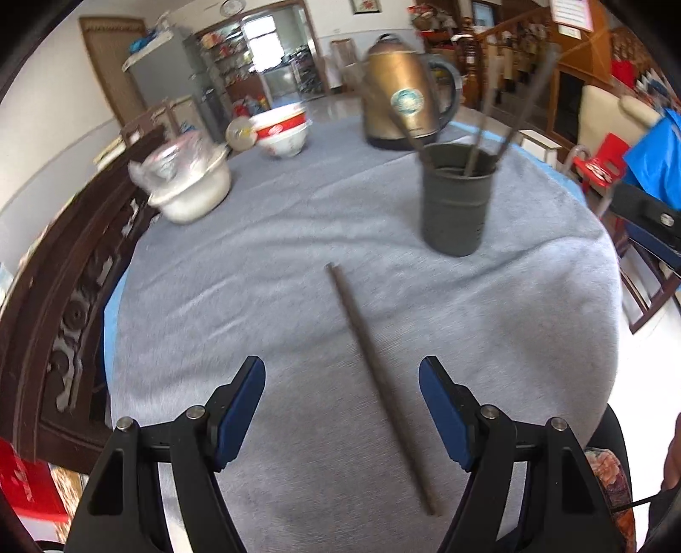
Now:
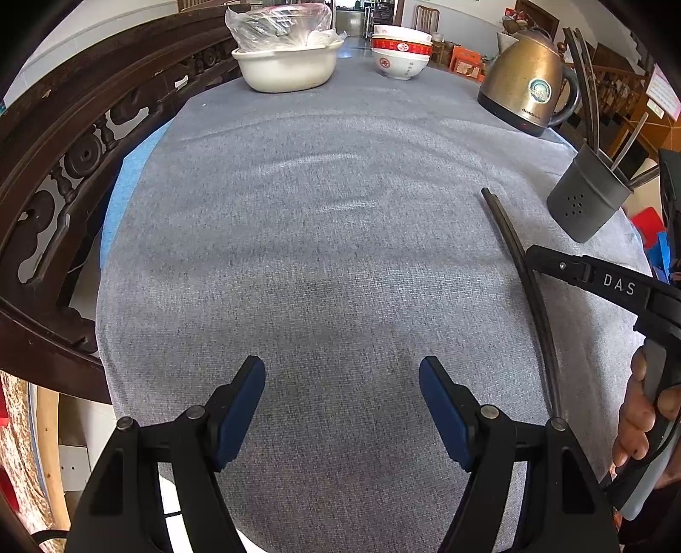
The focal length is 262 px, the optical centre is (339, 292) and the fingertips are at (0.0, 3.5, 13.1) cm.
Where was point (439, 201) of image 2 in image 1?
[292, 294]
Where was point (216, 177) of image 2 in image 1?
[159, 320]
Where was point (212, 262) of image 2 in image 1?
[161, 386]
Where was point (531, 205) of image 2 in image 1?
[394, 247]
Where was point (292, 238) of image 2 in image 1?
[197, 362]
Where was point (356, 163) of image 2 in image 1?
[234, 284]
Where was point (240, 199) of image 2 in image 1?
[172, 337]
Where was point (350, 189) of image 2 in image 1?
[229, 311]
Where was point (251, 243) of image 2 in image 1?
[178, 369]
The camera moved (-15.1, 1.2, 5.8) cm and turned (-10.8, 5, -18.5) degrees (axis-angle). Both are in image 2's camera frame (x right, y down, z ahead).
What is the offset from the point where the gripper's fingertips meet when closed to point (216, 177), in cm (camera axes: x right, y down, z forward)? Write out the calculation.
Same point in image 1: (159, 320)
Lens distortion: too large to triangulate
Depth by eye ≈ 21.2 cm
Right of the camera ≈ -11.7 cm
Down from the camera ≈ -10.9 cm
From the fingertips = (right, down, depth) - fingertips = (-11.7, -10.9, 21.2) - (0.0, 3.5, 13.1) = (-11.7, -14.4, 8.1) cm
Would closing now pinch that exact spot? no
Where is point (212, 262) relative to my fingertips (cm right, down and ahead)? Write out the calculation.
Same point in image 1: (161, 386)
Lens distortion: too large to triangulate
Depth by eye ≈ 16.8 cm
Right of the camera ≈ -9.0 cm
Down from the camera ≈ -2.1 cm
From the fingertips = (right, down, depth) - fingertips = (-9.0, -2.1, 16.8) - (0.0, 3.5, 13.1) = (-9.0, -5.6, 3.7) cm
Would closing now pinch that exact spot? no
